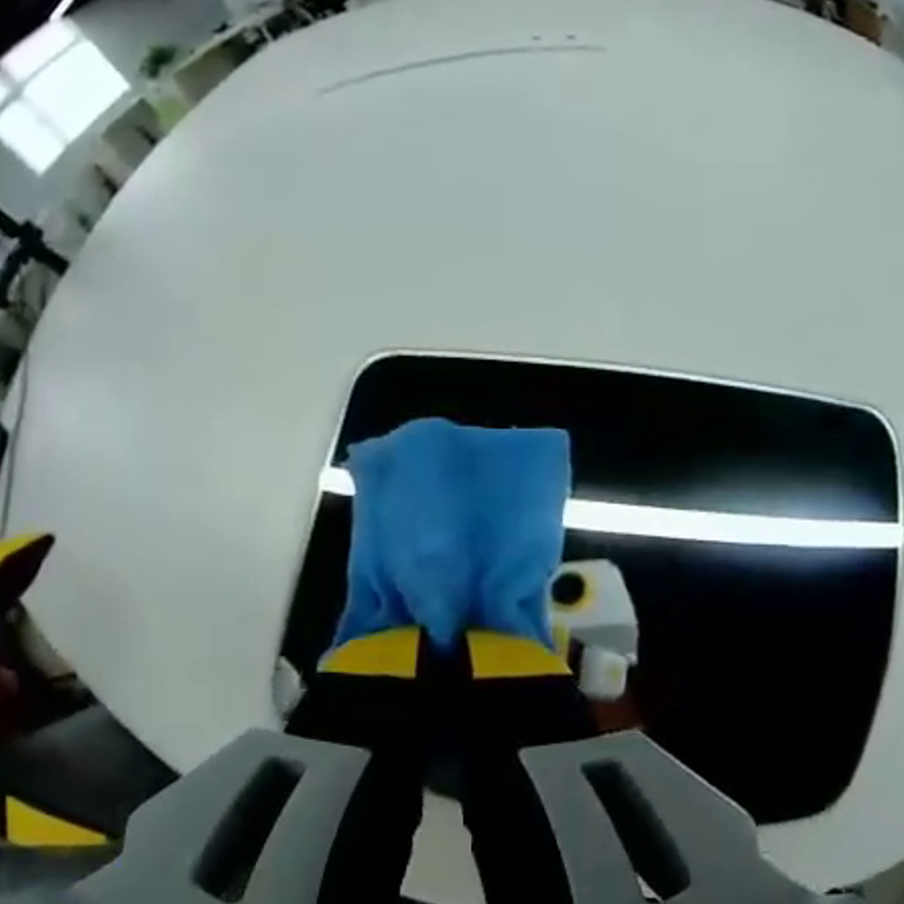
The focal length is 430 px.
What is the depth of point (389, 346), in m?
0.187
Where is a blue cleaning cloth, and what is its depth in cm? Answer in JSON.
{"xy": [460, 504], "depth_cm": 11.2}
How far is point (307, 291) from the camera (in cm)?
21.8
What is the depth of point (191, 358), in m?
0.236
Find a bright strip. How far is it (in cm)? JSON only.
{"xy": [586, 514], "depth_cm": 13.1}
